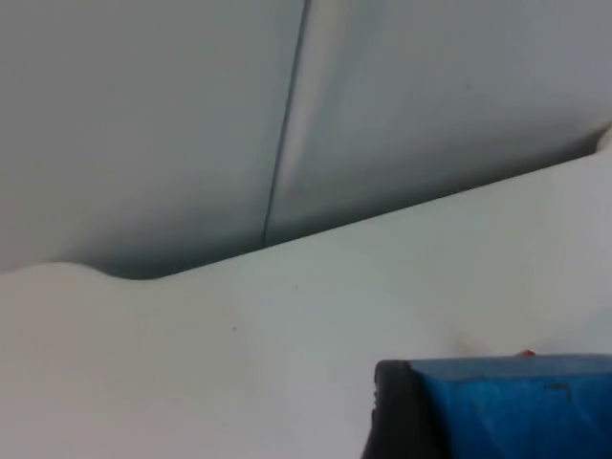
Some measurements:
| pixel (475, 369) depth value | 104 mm. |
| the blue cube near (516, 402) distance to camera | 91 mm. |
| pixel (62, 218)-to-pixel (538, 214) depth gap | 99 mm. |
| closer one (pixel (469, 106), pixel (201, 78)) | Pixel (201, 78). |
| camera-to-pixel (414, 171) distance | 415 mm. |
